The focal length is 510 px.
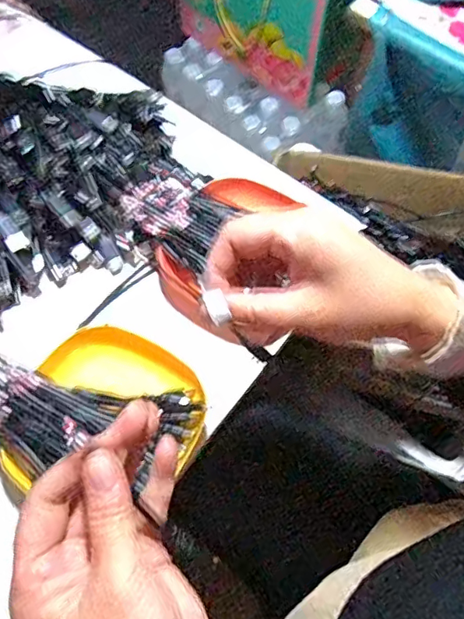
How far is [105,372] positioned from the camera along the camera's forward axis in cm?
44.3

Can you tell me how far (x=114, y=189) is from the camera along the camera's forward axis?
0.47 metres

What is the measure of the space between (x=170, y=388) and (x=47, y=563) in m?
0.20

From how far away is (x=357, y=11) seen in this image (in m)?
0.60

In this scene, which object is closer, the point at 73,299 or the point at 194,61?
the point at 73,299

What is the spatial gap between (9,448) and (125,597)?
0.680 feet

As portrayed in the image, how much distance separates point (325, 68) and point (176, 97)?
1.026 feet

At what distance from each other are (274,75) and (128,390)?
698mm

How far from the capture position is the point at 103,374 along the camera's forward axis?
1.452 ft

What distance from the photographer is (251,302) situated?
0.910ft

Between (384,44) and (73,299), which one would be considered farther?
(384,44)

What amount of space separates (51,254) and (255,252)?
0.899 feet

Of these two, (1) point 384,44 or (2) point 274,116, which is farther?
(2) point 274,116

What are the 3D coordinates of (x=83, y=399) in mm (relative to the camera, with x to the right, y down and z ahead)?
(-118, 71, 422)

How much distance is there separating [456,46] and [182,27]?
1.912 feet

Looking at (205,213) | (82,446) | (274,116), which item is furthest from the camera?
(274,116)

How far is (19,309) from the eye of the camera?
479mm

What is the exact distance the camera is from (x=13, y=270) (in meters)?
0.47

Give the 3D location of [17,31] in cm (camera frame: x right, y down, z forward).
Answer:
(-27.0, -34.9, 63.0)

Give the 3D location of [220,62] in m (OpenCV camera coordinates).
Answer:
(-0.022, -0.479, 0.965)

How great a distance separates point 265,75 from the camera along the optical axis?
92.1 centimetres

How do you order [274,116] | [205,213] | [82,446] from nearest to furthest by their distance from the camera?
[82,446]
[205,213]
[274,116]

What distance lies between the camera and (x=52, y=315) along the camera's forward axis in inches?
18.80
